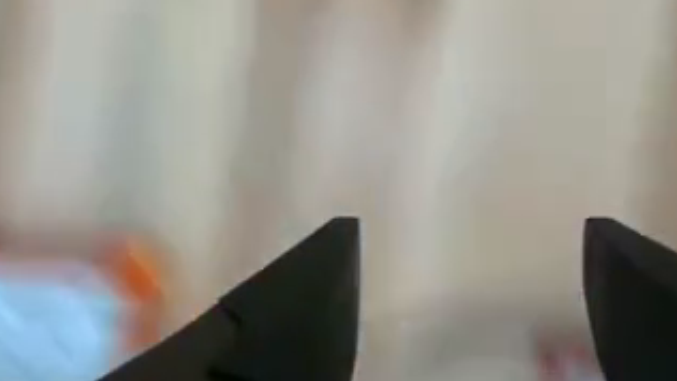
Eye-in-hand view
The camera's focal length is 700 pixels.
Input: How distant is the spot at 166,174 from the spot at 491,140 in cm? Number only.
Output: 13.4
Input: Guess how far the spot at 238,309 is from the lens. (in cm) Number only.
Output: 7.6
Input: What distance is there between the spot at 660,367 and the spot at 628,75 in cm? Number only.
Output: 20.1
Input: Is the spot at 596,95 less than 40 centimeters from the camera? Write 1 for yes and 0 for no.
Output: 1
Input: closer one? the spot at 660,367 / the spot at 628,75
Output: spot at 660,367
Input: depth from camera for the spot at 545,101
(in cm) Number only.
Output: 26.1
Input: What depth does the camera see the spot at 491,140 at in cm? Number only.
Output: 26.6
